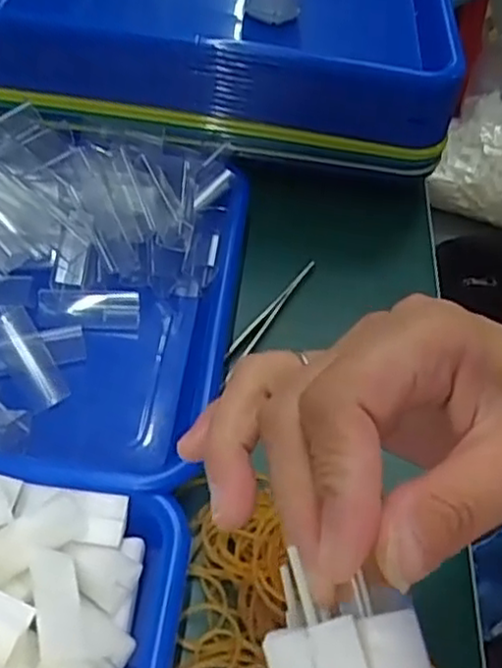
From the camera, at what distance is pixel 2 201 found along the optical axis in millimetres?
405

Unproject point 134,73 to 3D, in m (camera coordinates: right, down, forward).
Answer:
(-0.073, -0.163, 0.431)

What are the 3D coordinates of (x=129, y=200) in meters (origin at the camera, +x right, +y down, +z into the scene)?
(-0.073, -0.080, 0.419)

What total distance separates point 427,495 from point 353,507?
0.024m

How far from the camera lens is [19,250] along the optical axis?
0.404 meters

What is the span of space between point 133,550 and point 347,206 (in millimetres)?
292

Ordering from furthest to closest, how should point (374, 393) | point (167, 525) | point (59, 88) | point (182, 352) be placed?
point (59, 88) > point (182, 352) > point (167, 525) > point (374, 393)

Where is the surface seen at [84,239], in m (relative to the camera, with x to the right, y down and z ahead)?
(-0.094, -0.053, 0.397)

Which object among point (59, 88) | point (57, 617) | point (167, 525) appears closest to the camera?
point (57, 617)

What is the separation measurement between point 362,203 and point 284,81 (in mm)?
107

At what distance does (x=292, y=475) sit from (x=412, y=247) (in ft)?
1.197

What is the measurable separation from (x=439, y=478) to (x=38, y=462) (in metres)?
0.195

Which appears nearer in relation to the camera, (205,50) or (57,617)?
(57,617)

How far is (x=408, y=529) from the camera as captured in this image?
16.9 cm

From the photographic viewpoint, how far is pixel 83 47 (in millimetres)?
429

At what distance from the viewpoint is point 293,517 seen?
0.592ft

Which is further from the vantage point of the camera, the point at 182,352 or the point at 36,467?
the point at 182,352

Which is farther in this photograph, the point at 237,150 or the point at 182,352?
the point at 237,150

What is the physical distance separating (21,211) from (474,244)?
555 millimetres

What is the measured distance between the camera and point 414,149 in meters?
0.451

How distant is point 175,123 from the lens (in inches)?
17.94

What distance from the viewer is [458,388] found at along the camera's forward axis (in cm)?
19.2

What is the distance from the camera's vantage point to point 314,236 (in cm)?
50.7
